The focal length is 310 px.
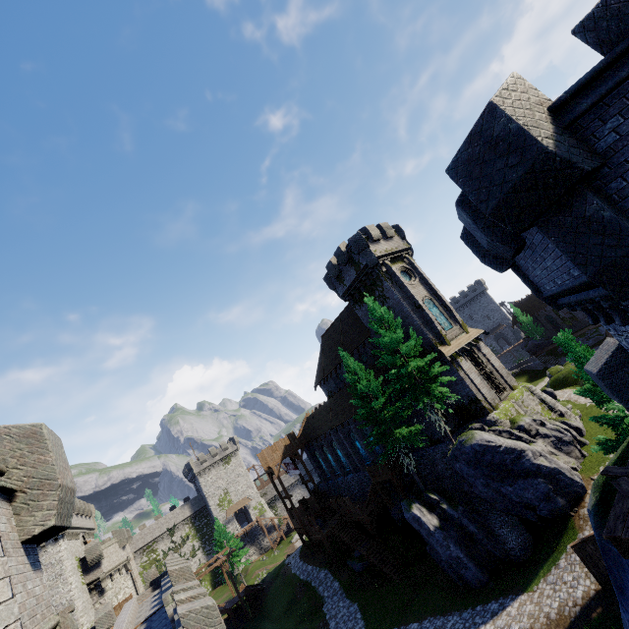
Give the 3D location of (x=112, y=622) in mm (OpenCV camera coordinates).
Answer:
(-18443, 28135, 28719)

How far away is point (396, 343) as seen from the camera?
23.6 m

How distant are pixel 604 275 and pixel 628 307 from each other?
1.79 meters

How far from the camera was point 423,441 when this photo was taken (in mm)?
28562

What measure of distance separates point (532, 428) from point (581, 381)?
1668 cm

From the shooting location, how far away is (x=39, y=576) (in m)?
5.33

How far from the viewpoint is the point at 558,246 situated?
526 cm

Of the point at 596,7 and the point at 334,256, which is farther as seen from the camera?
the point at 334,256

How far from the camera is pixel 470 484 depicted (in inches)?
915

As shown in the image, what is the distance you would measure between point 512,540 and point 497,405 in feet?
30.9

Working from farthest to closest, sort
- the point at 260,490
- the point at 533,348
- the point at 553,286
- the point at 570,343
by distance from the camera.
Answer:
1. the point at 260,490
2. the point at 533,348
3. the point at 570,343
4. the point at 553,286

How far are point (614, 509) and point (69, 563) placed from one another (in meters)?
44.5

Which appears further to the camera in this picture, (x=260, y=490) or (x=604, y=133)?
(x=260, y=490)

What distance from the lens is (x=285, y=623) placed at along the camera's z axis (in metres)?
32.0

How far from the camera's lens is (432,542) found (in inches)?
927

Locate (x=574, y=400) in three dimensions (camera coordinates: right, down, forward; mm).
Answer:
(26760, 8853, 32375)

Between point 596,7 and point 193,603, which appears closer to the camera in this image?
point 596,7

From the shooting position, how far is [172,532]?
61.9 meters

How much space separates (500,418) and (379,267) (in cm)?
1643

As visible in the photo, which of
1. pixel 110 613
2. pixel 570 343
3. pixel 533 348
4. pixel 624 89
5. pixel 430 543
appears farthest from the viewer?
pixel 533 348

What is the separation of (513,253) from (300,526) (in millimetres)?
42398

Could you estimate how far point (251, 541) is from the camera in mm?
64000

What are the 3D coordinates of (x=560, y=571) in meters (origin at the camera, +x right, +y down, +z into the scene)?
(13.99, 14.61, 17.88)
